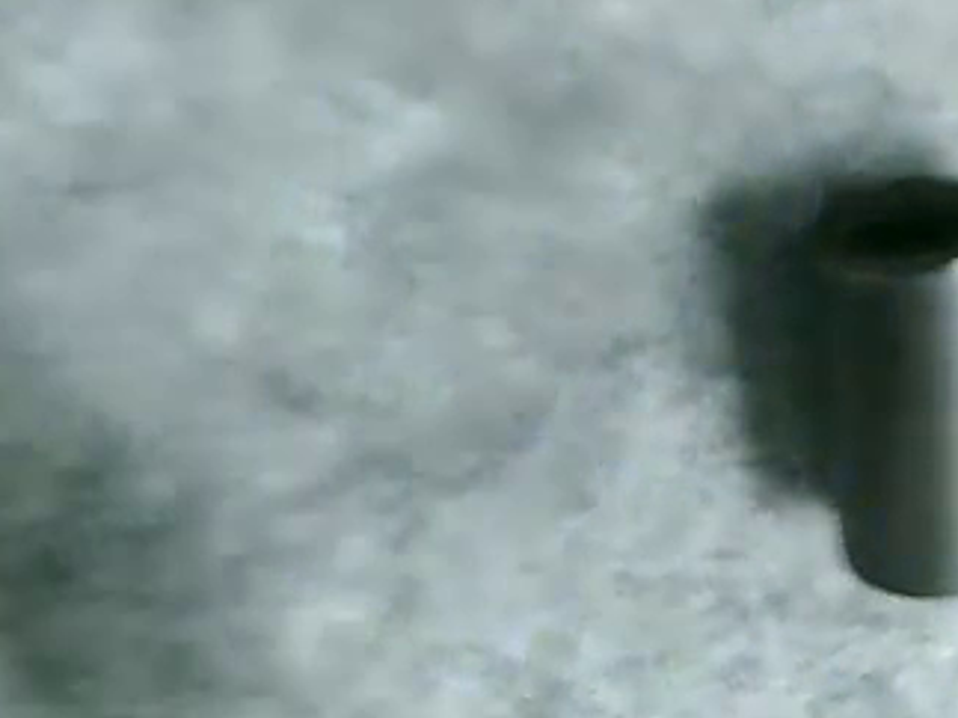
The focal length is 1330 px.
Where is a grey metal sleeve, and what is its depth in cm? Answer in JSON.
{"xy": [920, 256], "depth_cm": 11.0}
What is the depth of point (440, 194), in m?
0.11
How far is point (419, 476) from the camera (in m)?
0.13
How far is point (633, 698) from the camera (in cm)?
14.8
